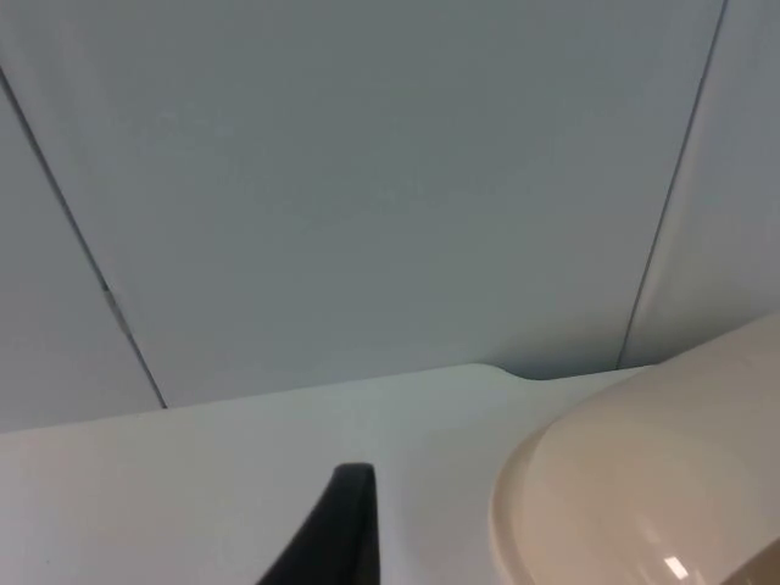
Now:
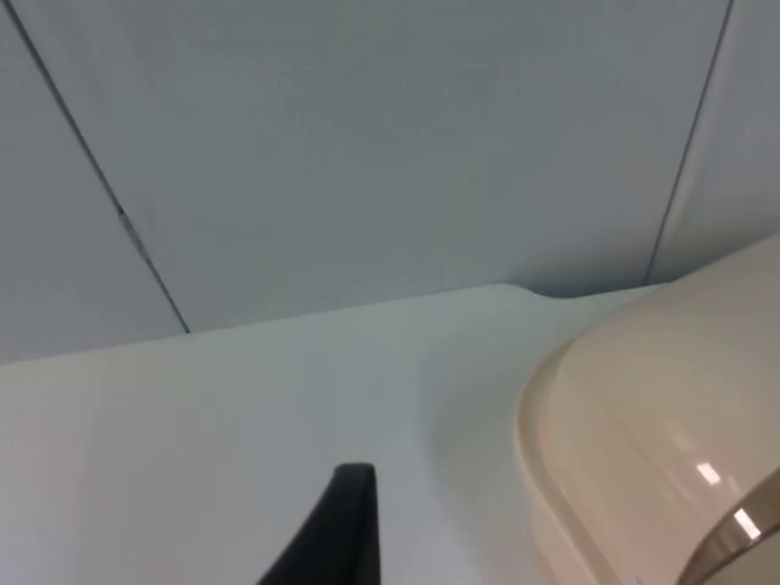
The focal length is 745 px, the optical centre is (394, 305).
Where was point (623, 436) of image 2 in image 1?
[595, 528]
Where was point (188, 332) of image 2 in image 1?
[165, 406]
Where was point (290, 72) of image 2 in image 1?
[278, 161]
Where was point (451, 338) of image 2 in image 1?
[428, 417]
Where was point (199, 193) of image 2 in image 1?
[184, 271]
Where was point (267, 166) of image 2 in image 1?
[252, 247]
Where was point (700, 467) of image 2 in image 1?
[669, 561]
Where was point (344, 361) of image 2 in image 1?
[321, 439]
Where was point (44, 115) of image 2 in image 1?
[36, 195]
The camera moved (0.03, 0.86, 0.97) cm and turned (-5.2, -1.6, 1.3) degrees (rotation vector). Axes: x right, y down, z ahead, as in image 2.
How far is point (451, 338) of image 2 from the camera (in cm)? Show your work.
In image 1: (428, 417)
Lens distortion: small
Corrected for the turn = (428, 417) rotated by (5.2, 1.6, -1.3) degrees = (450, 348)
Shift in y = 348 - 338 = 10 px
Pixels from centre = 348 - 305 = 43 px
Depth = (focal length * move down - pixels from centre * move ahead) / shift = (745 * 0.86 - 43 * 0.97) / 10 = (640.7 - 41.71) / 10 = 598.99 / 10 = 59.9 cm
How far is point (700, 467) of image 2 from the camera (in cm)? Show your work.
In image 1: (669, 561)
Lens distortion: small
Corrected for the turn = (669, 561) rotated by (5.2, 1.6, -1.3) degrees = (690, 483)
Shift in y = 483 - 467 = 16 px
Pixels from centre = 483 - 305 = 178 px
Depth = (focal length * move down - pixels from centre * move ahead) / shift = (745 * 0.86 - 178 * 0.97) / 16 = (640.7 - 172.66) / 16 = 468.04 / 16 = 29.3 cm
